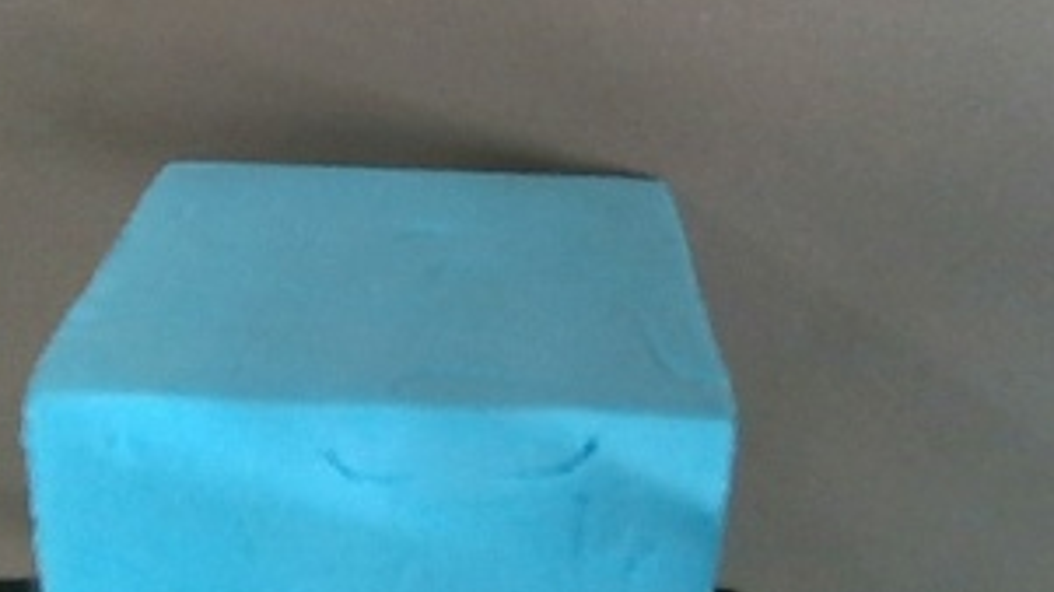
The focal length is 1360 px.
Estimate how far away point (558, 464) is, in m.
0.11
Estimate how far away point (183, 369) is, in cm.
11.5
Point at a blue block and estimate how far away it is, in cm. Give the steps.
Location: (383, 436)
Endpoints: (35, 539), (713, 570)
Size in pixels = √((713 − 35)² + (570 − 539)²) = 679 px
True size ≈ 5.8 cm
Distance from the camera = focal length × true size ÷ size in pixels = 1360 × 5.8 ÷ 679 = 11.6 cm
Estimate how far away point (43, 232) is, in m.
0.17
